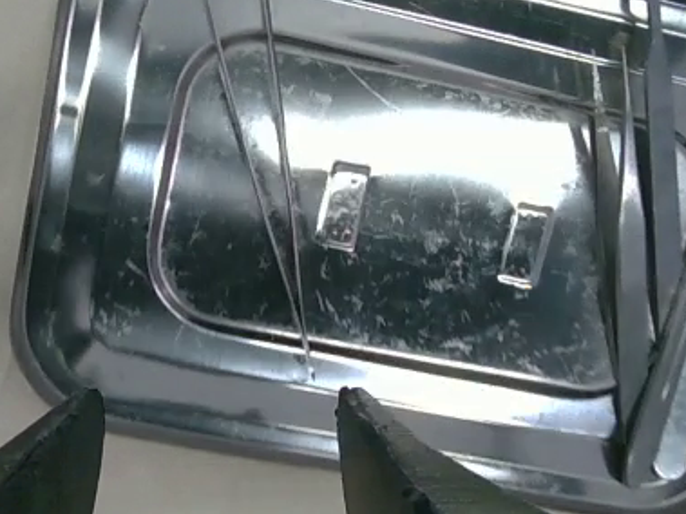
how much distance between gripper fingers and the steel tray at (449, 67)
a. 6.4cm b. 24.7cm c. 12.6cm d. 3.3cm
c
